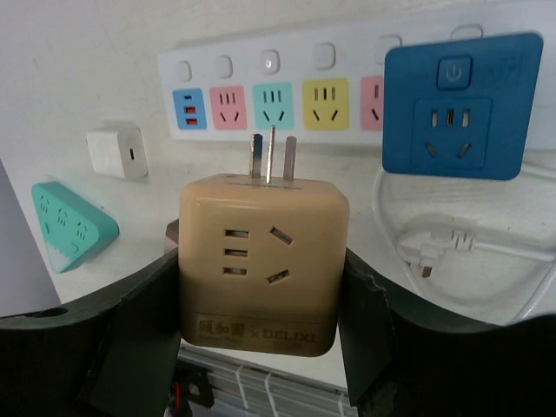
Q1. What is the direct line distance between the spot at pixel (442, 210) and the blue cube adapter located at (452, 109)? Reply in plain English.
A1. It comes to 4.7 inches.

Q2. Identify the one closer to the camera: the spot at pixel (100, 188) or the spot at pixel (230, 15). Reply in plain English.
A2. The spot at pixel (230, 15) sits closer.

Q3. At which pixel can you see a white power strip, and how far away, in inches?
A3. (347, 51), 8.5 inches

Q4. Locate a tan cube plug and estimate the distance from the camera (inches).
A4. (264, 261), 4.3 inches

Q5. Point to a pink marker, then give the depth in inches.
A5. This image doesn't seem to have a pink marker in it.

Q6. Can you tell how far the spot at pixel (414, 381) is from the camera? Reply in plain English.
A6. The depth is 2.5 inches.

